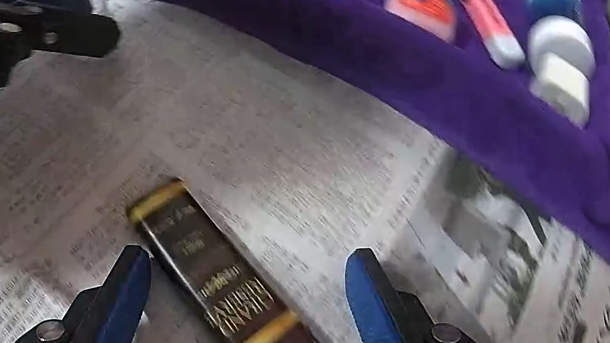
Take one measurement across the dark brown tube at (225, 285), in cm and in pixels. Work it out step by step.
Physical size ≈ 2.1 cm
Endpoints: (197, 310), (250, 265)
Apparent size = √((250 - 197)² + (310 - 265)²) = 70 px
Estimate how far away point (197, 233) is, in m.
0.12
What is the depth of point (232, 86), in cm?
16.2
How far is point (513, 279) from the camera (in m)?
0.12
